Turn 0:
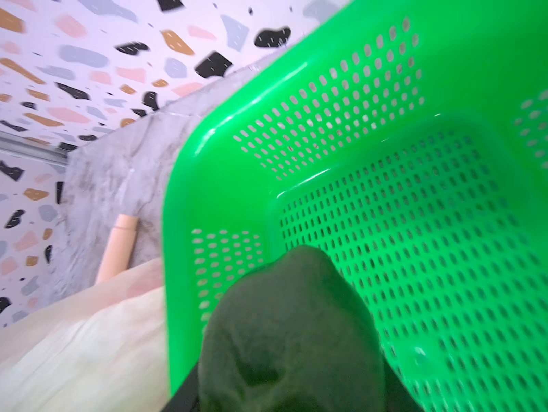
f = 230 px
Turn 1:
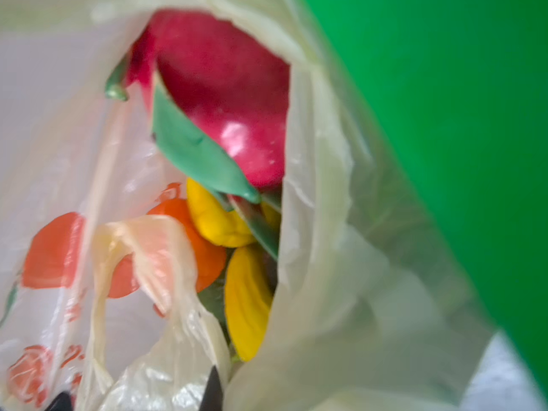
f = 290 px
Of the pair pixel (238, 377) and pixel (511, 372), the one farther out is pixel (511, 372).
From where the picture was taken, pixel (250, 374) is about 8.1 centimetres away.
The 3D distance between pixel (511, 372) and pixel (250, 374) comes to 11.0 centimetres.
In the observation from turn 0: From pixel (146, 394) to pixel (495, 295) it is 18.7 centimetres.
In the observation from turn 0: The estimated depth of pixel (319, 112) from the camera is 16.2 centimetres.
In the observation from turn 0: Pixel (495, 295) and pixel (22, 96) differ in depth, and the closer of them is pixel (495, 295).
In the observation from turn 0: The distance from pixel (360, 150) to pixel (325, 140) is 3.4 centimetres.
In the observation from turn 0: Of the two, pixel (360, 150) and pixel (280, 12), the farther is pixel (280, 12).
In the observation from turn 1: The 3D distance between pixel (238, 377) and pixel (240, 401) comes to 0.8 centimetres.
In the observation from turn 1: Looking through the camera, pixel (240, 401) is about 7.2 centimetres away.
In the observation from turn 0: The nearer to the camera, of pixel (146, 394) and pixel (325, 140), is pixel (146, 394).
